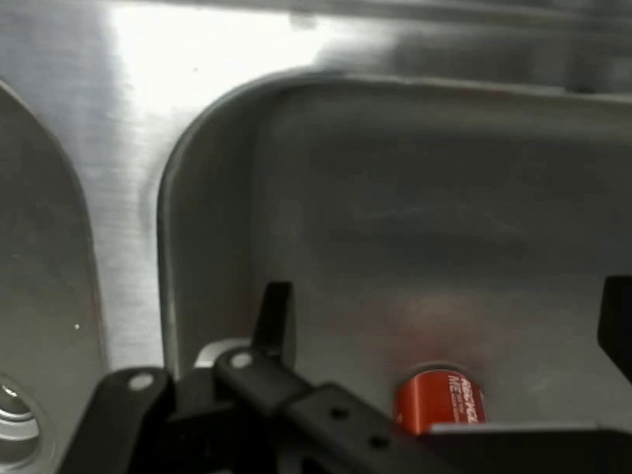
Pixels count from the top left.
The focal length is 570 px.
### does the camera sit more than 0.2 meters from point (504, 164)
yes

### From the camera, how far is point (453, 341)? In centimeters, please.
32.8 centimeters

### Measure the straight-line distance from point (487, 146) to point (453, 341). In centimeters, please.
11.7 centimeters

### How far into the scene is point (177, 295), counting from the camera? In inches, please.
7.8 inches

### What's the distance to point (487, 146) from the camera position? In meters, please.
0.276 meters

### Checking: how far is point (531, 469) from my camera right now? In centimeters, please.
8.3 centimeters

